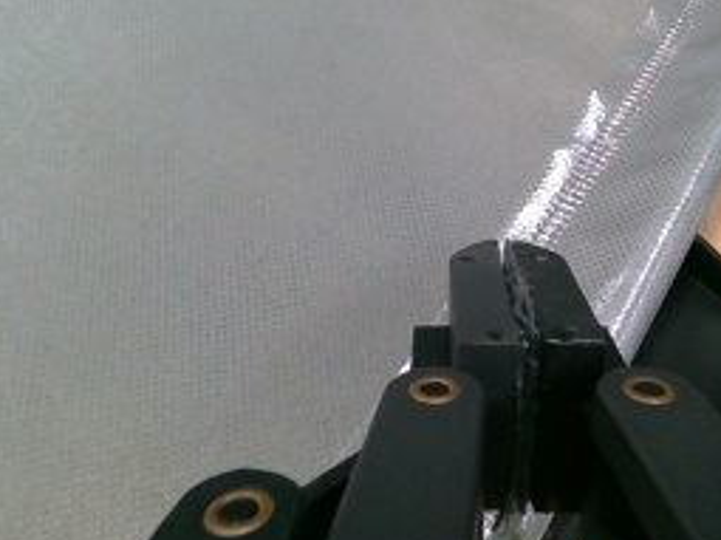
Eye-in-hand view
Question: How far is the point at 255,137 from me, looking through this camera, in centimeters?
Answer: Looks like 13.7 cm.

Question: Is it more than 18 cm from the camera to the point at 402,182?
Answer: no

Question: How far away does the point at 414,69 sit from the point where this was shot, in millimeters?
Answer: 144 mm from the camera.

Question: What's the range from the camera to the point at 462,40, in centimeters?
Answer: Its depth is about 14.8 cm.

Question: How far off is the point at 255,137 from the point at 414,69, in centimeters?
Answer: 4.0 cm or so.

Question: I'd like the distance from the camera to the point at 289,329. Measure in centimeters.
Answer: Somewhere near 11.6 cm.

